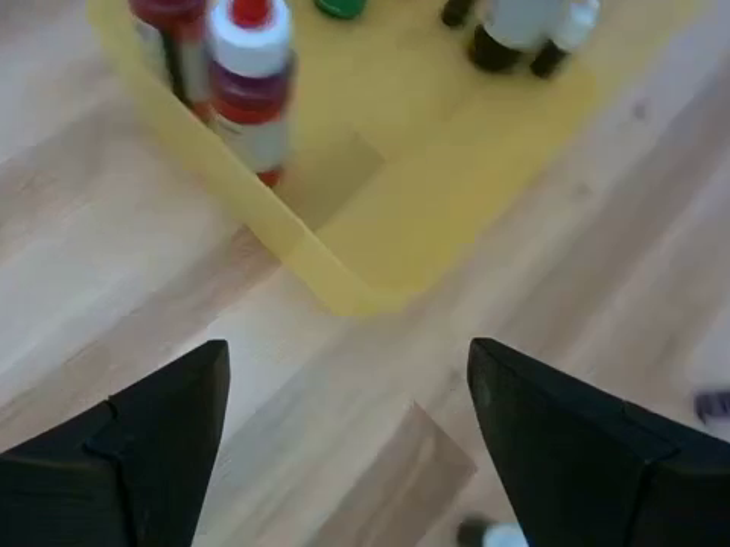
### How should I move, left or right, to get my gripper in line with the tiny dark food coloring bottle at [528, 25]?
Right

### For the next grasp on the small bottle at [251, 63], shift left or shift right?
Left

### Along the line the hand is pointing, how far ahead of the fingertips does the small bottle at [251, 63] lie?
8.4 cm

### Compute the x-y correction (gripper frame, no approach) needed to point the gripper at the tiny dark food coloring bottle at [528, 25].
Right 11.0 cm, then up 9.5 cm

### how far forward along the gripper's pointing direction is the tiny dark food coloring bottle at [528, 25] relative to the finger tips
20.2 cm

